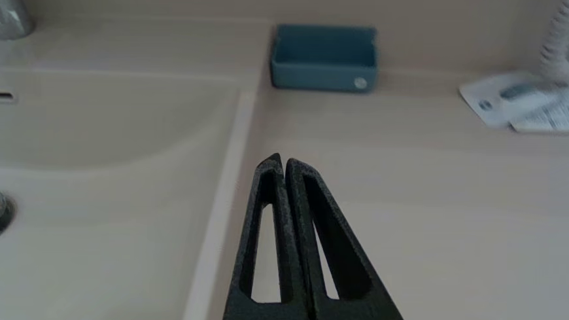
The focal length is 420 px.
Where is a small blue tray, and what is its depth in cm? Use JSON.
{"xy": [324, 59], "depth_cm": 49.6}
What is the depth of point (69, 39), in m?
0.481
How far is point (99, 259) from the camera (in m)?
0.404
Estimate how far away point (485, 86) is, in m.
0.470
